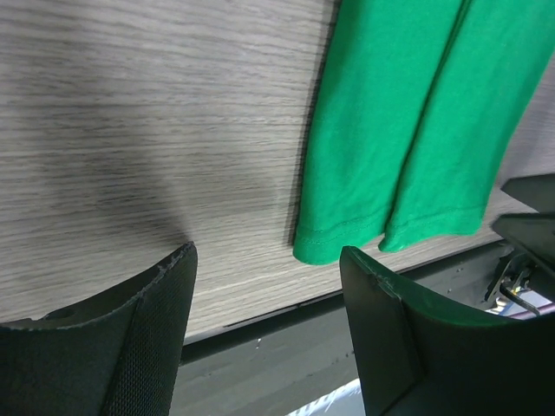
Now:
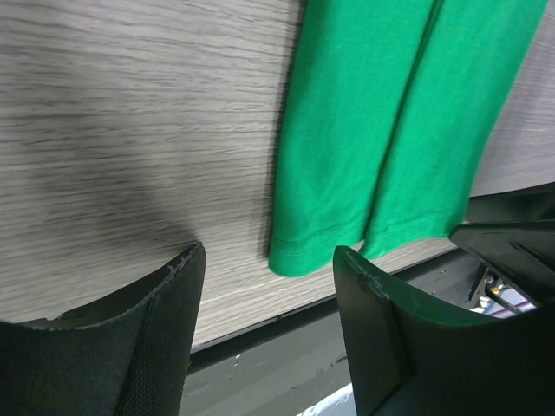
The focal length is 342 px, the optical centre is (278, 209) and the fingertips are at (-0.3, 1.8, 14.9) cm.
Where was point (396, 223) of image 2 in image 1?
[417, 218]
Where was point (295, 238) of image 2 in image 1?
[320, 227]
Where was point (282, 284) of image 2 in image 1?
[304, 272]
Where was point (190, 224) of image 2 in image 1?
[223, 210]
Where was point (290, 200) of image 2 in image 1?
[316, 191]
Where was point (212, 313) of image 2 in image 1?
[239, 296]
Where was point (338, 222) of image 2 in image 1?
[361, 214]
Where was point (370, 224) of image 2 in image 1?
[391, 217]
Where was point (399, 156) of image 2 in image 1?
[422, 152]
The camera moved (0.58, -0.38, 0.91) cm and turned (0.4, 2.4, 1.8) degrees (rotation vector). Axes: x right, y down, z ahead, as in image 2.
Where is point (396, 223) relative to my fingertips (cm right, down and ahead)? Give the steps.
Match in image 1: (417, 218)
Lens distortion: small
Corrected for the turn = (417, 218) rotated by (-0.4, -2.4, -1.8) degrees = (401, 216)
Disparity in y = 216 - 223 = -7 px, too small to triangulate
Depth ≈ 21.3 cm
Right of the camera = (x - centre x) × depth / focal length = (396 - 278) × 21.3 / 342 = 7.3 cm
Down from the camera = (y - centre y) × depth / focal length = (223 - 209) × 21.3 / 342 = 0.9 cm
From the fingertips = (right, down, depth) - fingertips = (7.3, 0.9, 21.3) - (-0.3, 1.8, 14.9) = (7.6, -0.9, 6.4) cm
Is that point where the fingertips would close? no
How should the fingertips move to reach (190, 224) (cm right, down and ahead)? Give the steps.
Match in image 1: (223, 210)
Lens distortion: small
Corrected for the turn = (223, 210) rotated by (-0.4, -2.4, -1.8) degrees = (208, 214)
Disparity in x = 208 - 190 = 18 px
Pixels from centre = 208 - 278 = -70 px
Depth = (focal length × move right - pixels from centre × move ahead) / disparity = (342 × 0.58 - (-70) × 0.91) / 18 = (198.36 - (-63.7)) / 18 = 262.06 / 18 = 14.6 cm
Right of the camera = (x - centre x) × depth / focal length = (190 - 278) × 14.6 / 342 = -3.8 cm
Down from the camera = (y - centre y) × depth / focal length = (224 - 209) × 14.6 / 342 = 0.6 cm
From the fingertips = (right, down, depth) - fingertips = (-3.8, 0.6, 14.6) - (-0.3, 1.8, 14.9) = (-3.5, -1.2, -0.3) cm
Is that point where the fingertips would close? maybe
